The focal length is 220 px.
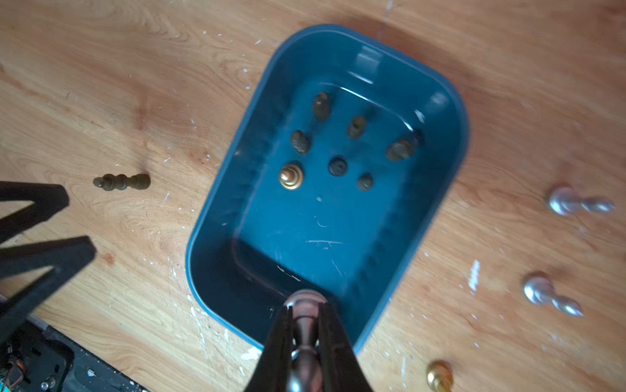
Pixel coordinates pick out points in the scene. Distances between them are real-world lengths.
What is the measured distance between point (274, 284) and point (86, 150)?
28.3 cm

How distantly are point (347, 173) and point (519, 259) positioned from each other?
0.19 m

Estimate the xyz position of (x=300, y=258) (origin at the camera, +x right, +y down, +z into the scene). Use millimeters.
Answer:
(-6, 69, 242)

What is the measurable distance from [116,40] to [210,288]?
29.8 centimetres

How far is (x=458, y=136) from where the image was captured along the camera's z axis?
16.6cm

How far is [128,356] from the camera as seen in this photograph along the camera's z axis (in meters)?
0.28

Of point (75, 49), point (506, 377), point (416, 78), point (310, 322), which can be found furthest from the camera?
point (75, 49)

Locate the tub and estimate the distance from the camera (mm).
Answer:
(306, 225), 241 mm

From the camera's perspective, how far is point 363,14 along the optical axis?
0.751 feet

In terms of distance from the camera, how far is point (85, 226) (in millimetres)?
279

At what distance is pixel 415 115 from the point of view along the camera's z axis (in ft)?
0.69

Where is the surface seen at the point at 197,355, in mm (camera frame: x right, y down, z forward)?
(-131, 185, 265)

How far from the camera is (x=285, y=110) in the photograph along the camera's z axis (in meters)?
0.23

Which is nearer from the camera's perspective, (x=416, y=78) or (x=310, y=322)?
(x=310, y=322)

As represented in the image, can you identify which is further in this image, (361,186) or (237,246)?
(237,246)

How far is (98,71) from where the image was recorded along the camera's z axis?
0.27 m

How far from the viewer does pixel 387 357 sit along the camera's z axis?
0.24 metres

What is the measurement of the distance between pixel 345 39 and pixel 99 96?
30.4 centimetres
